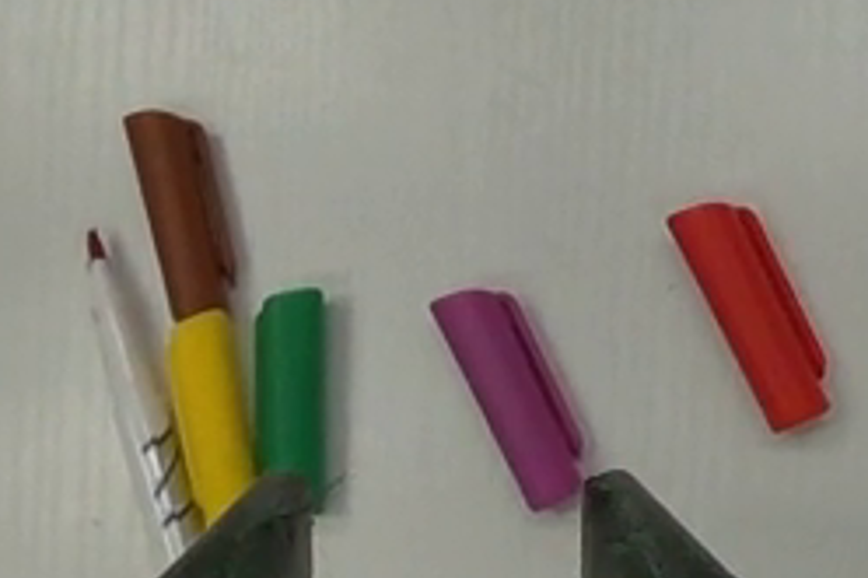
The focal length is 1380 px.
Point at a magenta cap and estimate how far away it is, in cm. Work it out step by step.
Pixel: (505, 394)
Endpoints: (484, 413), (559, 375)
Apparent span = √((559 − 484)² + (413 − 375)²) = 84 px
Physical span ≈ 1.5 cm
Distance = focal length × physical span ÷ apparent span = 1380 × 1.5 ÷ 84 = 24.6 cm
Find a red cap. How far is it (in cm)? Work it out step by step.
Pixel: (750, 313)
Endpoints: (704, 205), (816, 423)
Apparent span = √((816 − 704)² + (423 − 205)²) = 245 px
Physical span ≈ 4.2 cm
Distance = focal length × physical span ÷ apparent span = 1380 × 4.2 ÷ 245 = 23.7 cm
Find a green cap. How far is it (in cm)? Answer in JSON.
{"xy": [288, 387], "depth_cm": 25.3}
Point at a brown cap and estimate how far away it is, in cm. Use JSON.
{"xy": [180, 208], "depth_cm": 26.1}
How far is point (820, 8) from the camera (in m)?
0.244
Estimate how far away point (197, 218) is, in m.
0.262
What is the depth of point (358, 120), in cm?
26.3
